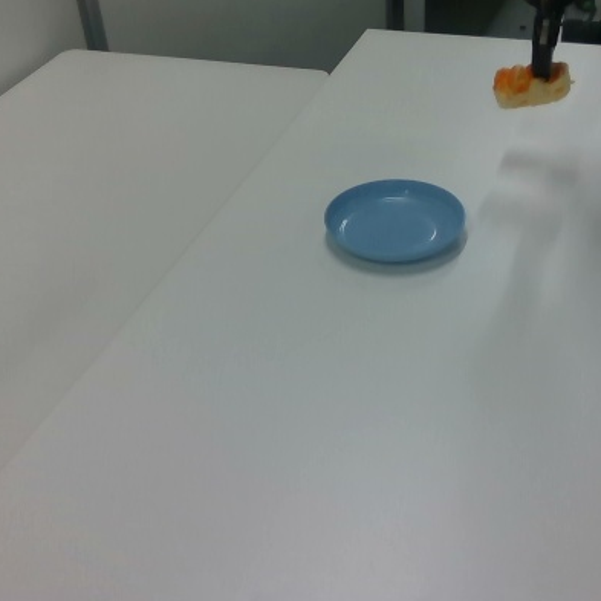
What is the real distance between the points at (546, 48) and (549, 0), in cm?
6.2
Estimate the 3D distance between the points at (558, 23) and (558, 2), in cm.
4.3
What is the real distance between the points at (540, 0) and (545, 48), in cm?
6.3
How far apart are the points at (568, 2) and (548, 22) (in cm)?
3.6
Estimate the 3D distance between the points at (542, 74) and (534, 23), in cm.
8.3
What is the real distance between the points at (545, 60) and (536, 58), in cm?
1.6
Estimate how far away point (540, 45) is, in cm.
128.0
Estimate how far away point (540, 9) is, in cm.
127.2
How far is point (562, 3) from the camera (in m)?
1.26
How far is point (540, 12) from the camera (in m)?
1.27
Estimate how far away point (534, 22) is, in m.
1.31
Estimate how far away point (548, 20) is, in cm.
128.0
